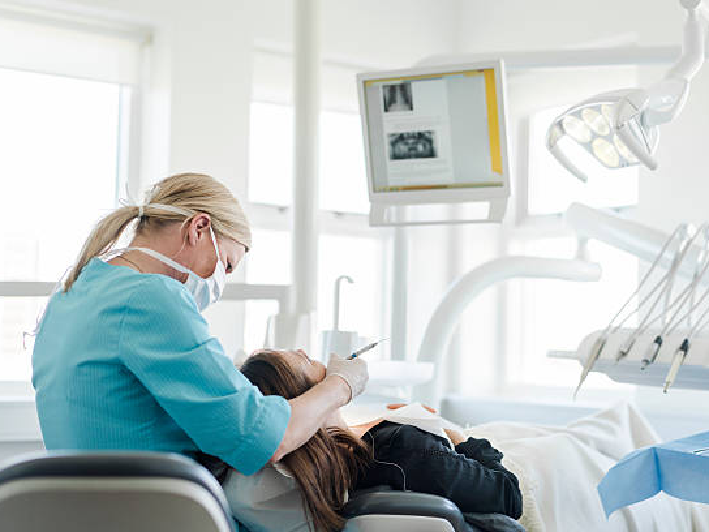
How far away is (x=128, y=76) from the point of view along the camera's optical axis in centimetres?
349

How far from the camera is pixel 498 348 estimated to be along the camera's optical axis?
4113 mm

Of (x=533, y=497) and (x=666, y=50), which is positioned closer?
(x=533, y=497)

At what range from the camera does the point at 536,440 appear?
86.2 inches

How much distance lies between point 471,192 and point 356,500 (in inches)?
50.0

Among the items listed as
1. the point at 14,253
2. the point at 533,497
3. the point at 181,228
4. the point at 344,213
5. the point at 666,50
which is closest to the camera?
the point at 181,228

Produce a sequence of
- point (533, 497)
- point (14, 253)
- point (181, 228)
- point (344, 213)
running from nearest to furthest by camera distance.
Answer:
point (181, 228) < point (533, 497) < point (14, 253) < point (344, 213)

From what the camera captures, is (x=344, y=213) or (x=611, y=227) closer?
(x=611, y=227)

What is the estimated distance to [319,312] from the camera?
3853 mm

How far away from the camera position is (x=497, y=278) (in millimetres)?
2789

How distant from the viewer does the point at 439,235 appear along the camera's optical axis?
4.06m

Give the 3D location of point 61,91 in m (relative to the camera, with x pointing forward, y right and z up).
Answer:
(3.41, -1.11, 0.66)

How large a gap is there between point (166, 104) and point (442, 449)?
2.14 meters

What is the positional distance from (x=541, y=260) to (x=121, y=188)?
66.4 inches

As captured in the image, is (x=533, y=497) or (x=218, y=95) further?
(x=218, y=95)

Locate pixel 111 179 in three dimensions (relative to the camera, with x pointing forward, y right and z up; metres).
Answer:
(3.51, -0.95, 0.34)

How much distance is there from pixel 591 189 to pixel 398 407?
1957mm

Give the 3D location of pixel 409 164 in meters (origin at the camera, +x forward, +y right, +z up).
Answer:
(2.65, 0.16, 0.30)

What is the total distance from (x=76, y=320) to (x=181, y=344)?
0.19m

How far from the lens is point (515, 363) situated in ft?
13.5

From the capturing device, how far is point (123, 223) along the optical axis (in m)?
1.63

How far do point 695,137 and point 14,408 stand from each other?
250 cm

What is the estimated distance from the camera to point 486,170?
8.39 feet
